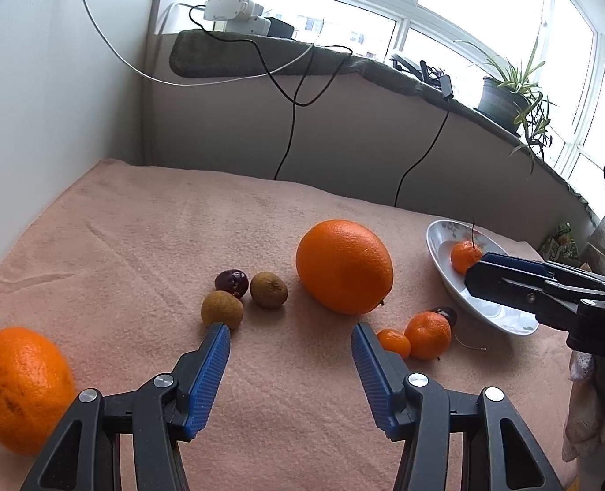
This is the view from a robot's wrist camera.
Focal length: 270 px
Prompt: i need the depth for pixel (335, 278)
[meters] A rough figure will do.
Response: 0.18

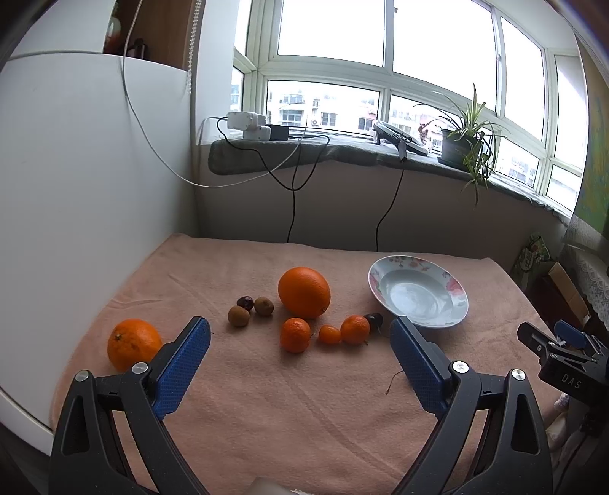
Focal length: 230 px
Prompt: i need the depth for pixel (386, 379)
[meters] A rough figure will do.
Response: 0.23

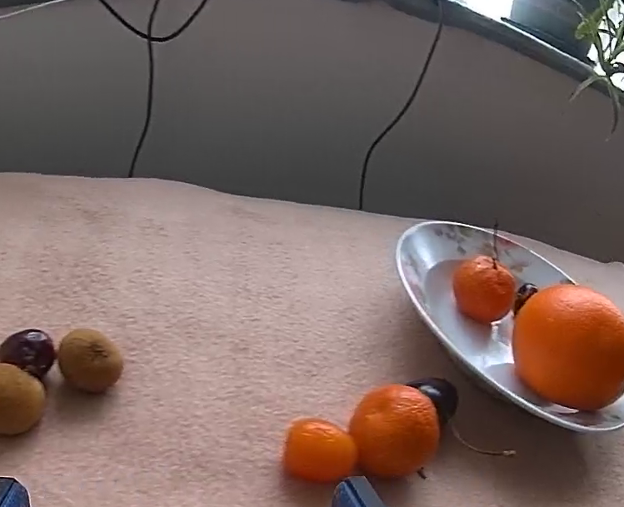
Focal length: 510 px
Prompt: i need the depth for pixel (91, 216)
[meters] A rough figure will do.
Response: 0.29

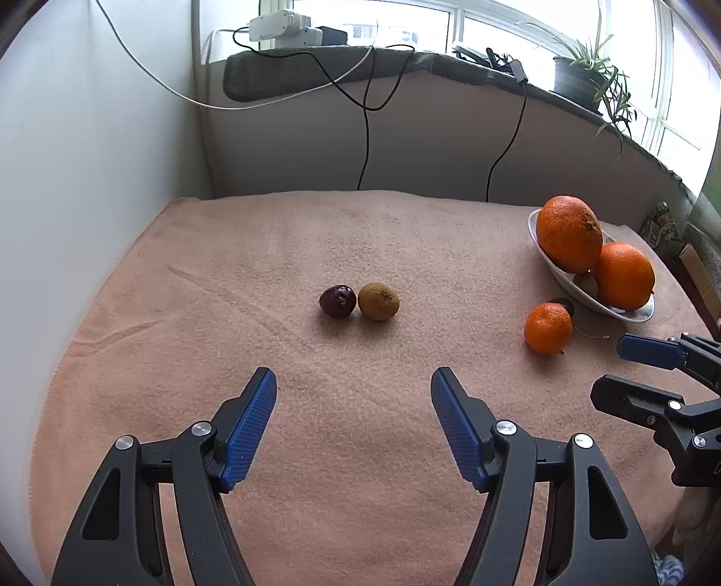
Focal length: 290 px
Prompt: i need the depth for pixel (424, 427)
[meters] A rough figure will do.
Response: 0.14

